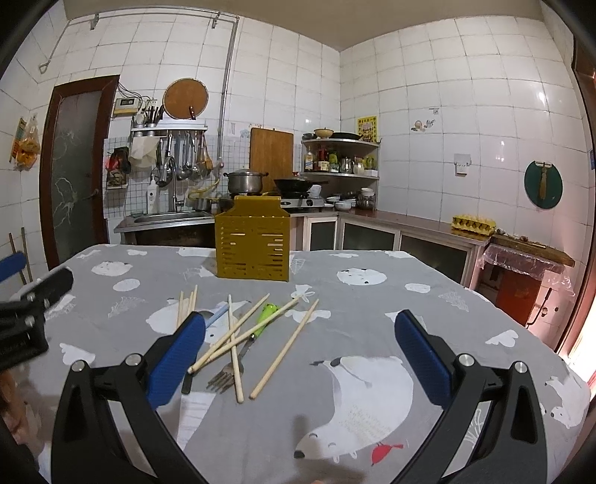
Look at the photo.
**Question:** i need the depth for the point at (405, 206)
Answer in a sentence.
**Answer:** Along the camera's viewing axis, the point at (405, 206) is 187 centimetres out.

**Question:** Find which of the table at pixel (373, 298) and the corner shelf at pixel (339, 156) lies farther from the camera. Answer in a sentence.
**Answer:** As for the table at pixel (373, 298) and the corner shelf at pixel (339, 156), the farther away is the corner shelf.

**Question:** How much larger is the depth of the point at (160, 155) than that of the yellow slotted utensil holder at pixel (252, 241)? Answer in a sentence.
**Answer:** Subtracting the depth of the yellow slotted utensil holder at pixel (252, 241) from that of the point at (160, 155) gives 91 centimetres.

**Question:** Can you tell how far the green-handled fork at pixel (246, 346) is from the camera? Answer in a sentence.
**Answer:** The green-handled fork at pixel (246, 346) lies at roughly 26 centimetres from the camera.

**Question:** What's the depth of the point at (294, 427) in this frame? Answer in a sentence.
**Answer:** The distance from the camera to the point at (294, 427) comes out to 15 centimetres.

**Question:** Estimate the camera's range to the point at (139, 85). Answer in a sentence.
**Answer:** From where the picture was taken, the point at (139, 85) is about 111 centimetres away.

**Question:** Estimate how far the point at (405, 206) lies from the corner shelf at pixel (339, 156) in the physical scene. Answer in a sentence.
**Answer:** The distance from the corner shelf at pixel (339, 156) to the point at (405, 206) is 81 centimetres.

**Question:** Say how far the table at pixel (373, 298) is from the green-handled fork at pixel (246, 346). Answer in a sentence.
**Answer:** The direct distance between the table at pixel (373, 298) and the green-handled fork at pixel (246, 346) works out to 24 centimetres.

